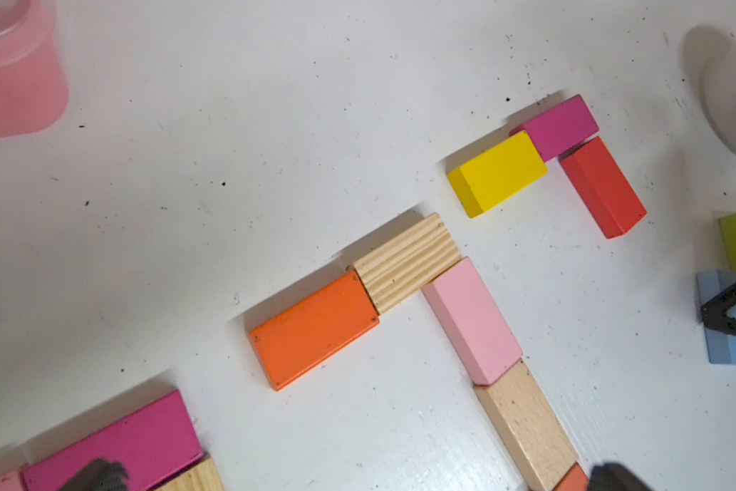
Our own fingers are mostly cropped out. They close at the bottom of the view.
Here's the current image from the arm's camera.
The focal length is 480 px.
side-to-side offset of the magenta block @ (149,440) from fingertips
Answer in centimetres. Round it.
left 9
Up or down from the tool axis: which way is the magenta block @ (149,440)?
down
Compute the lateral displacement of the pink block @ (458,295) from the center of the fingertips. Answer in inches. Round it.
right 2
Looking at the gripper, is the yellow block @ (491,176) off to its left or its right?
right
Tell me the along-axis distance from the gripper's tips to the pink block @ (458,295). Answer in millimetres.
151
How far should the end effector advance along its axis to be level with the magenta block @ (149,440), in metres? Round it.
0.07
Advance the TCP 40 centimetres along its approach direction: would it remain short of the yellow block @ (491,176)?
no
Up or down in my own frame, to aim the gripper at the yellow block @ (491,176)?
down
